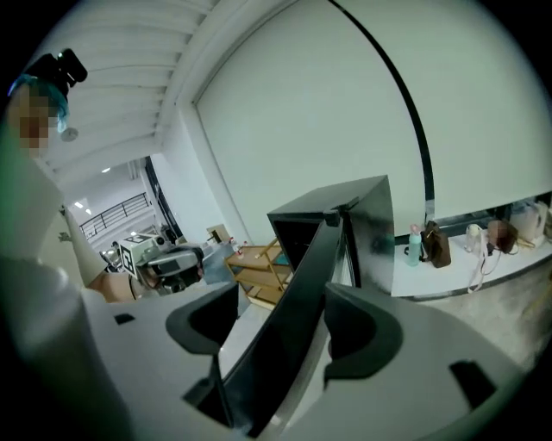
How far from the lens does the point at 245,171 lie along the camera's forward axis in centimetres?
123.6

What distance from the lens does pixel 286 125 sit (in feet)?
2.772

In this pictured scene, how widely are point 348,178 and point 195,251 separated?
3.086ft

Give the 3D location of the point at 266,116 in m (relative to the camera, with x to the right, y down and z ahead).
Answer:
(-0.107, -0.835, 0.881)

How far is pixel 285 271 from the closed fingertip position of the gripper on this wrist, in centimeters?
107.6

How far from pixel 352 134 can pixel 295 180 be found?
0.528m

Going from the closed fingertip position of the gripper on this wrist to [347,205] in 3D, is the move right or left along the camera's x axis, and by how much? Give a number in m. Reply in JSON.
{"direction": "right", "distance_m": 0.145}

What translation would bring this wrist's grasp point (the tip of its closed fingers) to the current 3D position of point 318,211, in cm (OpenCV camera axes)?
(10.4, -7.6, 20.7)

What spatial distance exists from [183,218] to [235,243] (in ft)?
6.461

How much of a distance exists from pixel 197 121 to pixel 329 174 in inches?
65.20

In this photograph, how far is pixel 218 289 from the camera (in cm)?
7.3

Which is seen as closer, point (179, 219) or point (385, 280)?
point (385, 280)

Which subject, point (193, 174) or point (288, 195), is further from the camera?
point (193, 174)

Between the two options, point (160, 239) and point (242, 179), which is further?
point (242, 179)

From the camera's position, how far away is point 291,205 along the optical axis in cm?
52.8

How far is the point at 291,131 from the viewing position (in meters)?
0.850

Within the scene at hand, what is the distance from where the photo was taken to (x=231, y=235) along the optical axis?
1.497 m

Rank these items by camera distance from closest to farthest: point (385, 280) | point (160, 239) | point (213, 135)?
point (160, 239)
point (385, 280)
point (213, 135)

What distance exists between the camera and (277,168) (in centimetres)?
105.1

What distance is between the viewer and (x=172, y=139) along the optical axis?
1.392 m

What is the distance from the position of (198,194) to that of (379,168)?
1890 millimetres

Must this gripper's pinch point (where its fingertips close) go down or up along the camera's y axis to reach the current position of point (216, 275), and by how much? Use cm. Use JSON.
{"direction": "down", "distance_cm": 51.9}

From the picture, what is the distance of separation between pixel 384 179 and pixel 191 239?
134.01 inches

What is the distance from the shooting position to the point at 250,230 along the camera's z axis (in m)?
1.594

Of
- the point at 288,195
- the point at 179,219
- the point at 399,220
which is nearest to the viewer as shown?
the point at 399,220

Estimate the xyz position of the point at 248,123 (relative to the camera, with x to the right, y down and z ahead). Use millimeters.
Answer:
(-269, -855, 977)

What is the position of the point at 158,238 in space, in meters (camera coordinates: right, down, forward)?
(-0.264, 0.038, 0.222)
